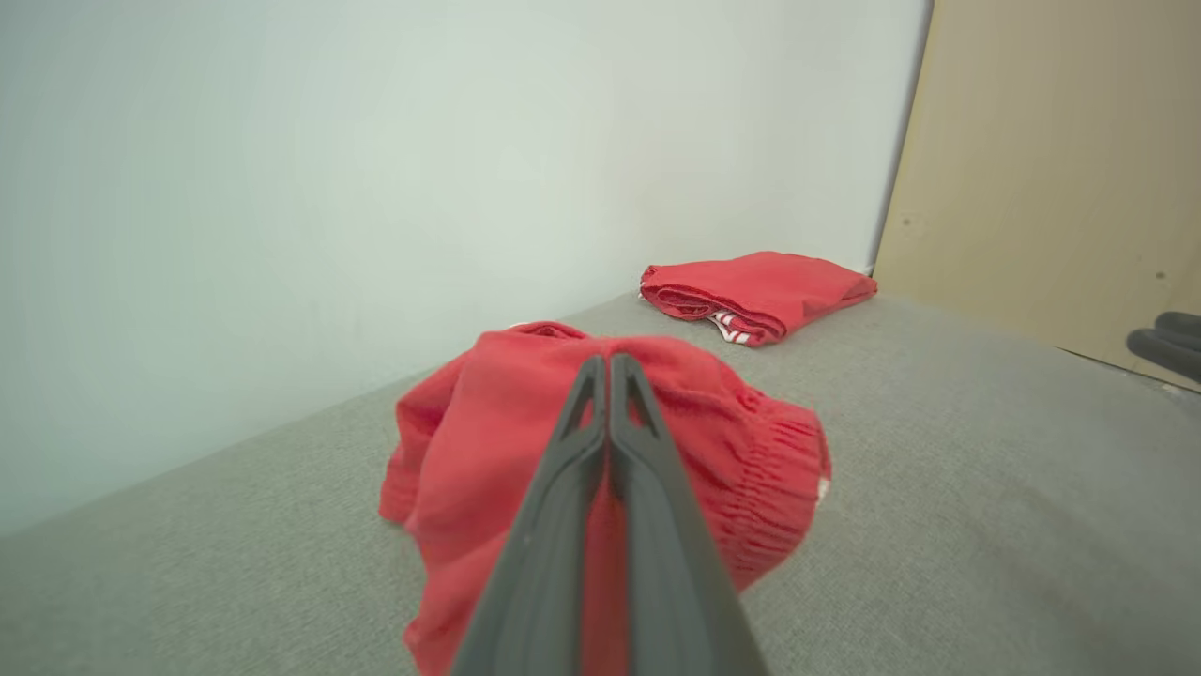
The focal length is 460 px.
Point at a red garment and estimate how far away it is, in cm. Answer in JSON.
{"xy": [765, 292], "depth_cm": 43.4}
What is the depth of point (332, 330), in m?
0.485
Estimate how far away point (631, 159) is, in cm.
64.6
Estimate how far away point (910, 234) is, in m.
1.125
